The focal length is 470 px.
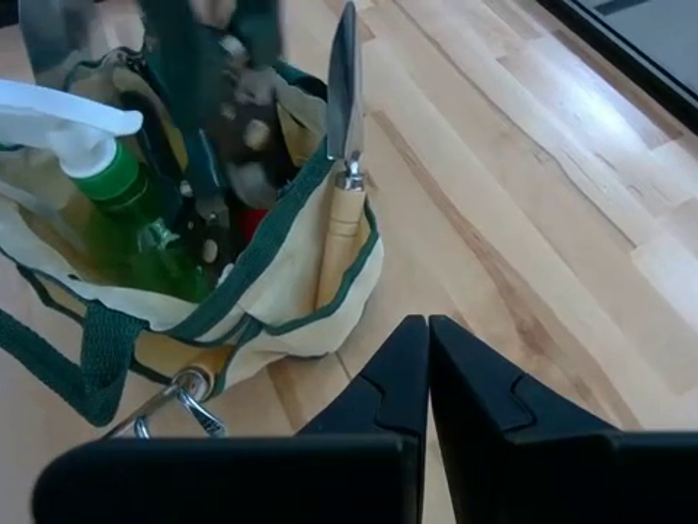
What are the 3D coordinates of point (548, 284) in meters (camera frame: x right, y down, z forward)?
(0.143, 0.016, 0.326)

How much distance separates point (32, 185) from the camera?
242mm

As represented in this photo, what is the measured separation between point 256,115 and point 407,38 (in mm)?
300

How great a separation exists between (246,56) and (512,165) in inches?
9.48

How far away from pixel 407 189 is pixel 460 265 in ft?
0.26

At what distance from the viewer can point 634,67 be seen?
1.389ft

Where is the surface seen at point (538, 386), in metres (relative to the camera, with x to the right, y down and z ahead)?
(0.029, 0.019, 0.069)

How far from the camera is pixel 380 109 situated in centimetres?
42.7

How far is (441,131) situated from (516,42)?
0.497 feet

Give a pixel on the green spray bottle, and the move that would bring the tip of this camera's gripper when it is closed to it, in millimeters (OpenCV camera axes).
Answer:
(111, 181), offset (-140, -59, 142)

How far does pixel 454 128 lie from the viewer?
16.11 inches

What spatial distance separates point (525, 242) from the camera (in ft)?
1.13

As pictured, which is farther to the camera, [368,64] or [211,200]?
[368,64]

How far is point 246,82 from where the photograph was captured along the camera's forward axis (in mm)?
235

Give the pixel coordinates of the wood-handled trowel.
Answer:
[345,146]

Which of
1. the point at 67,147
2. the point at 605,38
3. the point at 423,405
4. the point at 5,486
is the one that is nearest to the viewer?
the point at 423,405

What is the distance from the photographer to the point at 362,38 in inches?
18.96

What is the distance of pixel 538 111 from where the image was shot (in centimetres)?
41.2

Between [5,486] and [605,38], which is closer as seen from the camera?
[5,486]
